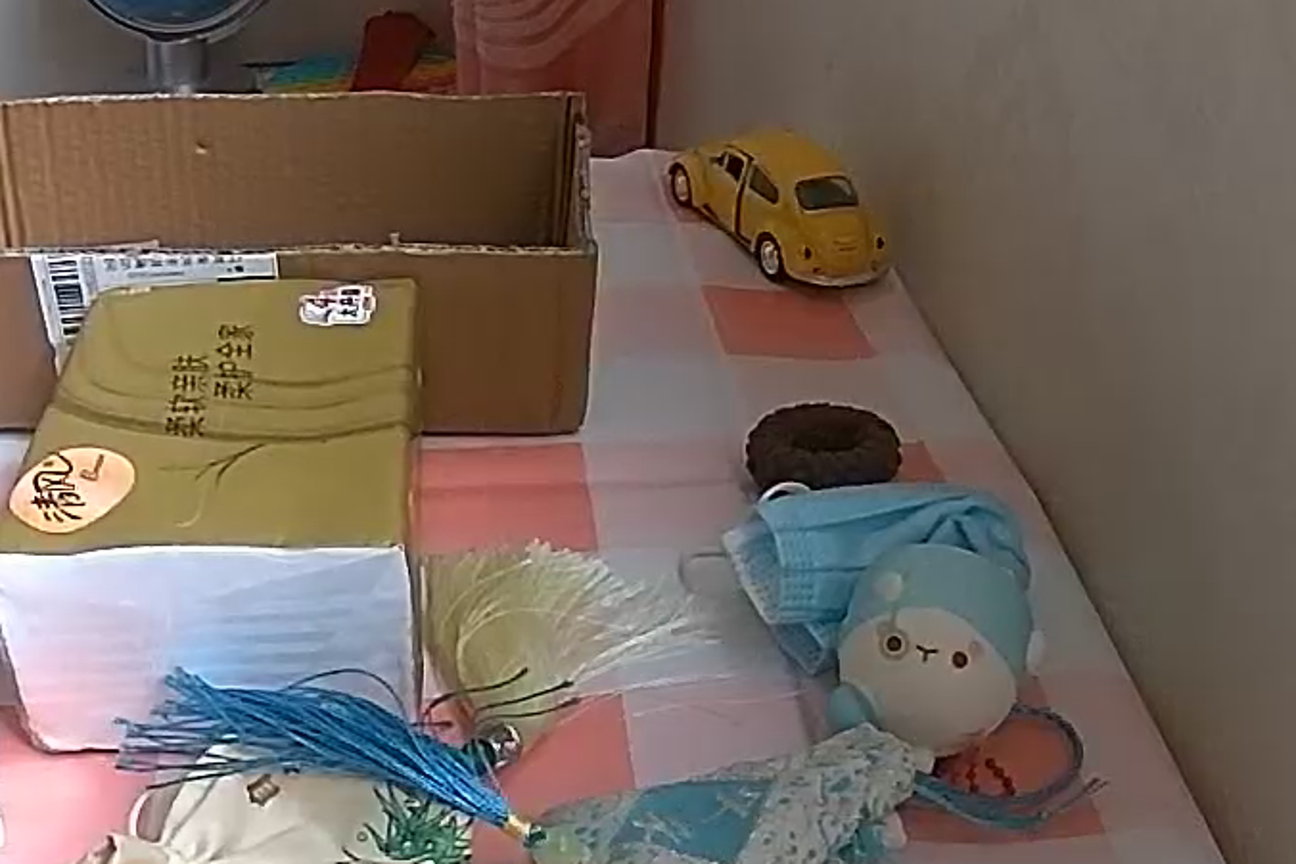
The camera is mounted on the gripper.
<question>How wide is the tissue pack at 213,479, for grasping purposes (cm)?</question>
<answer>9.2 centimetres</answer>
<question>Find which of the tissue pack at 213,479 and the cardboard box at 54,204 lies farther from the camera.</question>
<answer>the cardboard box</answer>
